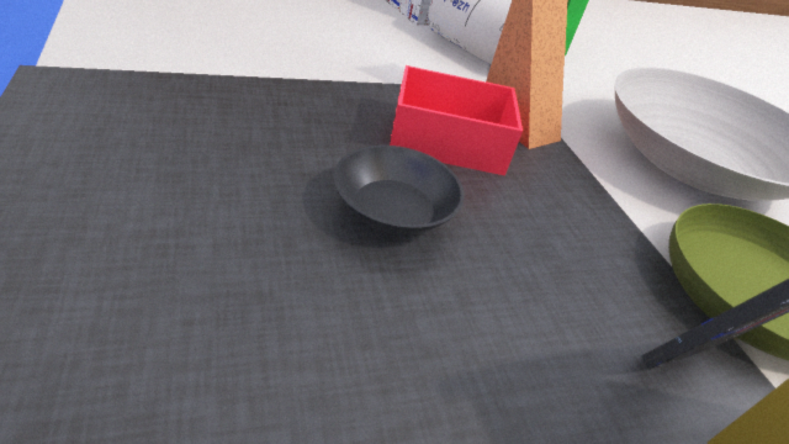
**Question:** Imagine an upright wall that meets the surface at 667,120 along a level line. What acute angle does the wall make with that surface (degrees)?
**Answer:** 58

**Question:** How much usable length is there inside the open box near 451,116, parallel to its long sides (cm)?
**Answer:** 9

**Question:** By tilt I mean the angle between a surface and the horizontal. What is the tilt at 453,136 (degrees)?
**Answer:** 90

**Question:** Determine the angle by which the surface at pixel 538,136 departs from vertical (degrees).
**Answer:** 25

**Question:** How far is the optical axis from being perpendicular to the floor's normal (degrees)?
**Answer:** 41

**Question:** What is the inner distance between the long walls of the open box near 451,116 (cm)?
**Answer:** 6

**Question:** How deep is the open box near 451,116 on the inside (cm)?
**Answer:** 4

